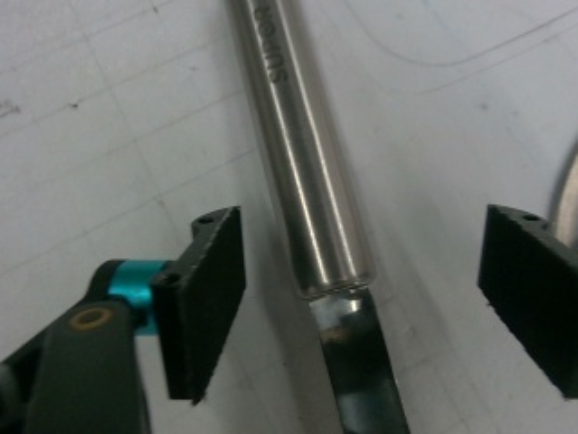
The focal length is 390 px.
camera to the spot at pixel (277, 201) distance pls
Answer:
10.8 cm
So how far away from us is the utensil handle at (304, 154) in this picture?
Answer:
10.4 cm
Determine whether the spot at pixel (147, 310) is positioned farther from the camera than the spot at pixel (67, 163). Reply YES or NO.
Answer:
NO
How far off is the utensil handle at (304, 154) from the spot at pixel (195, 78)?
Answer:
4.8 cm
Could you work out the distance between the spot at pixel (210, 64) and the spot at pixel (277, 201)?
Answer:
5.3 cm
Between the spot at pixel (94, 322) and the spot at pixel (210, 64), which is nearer the lens?
Answer:
The spot at pixel (94, 322)
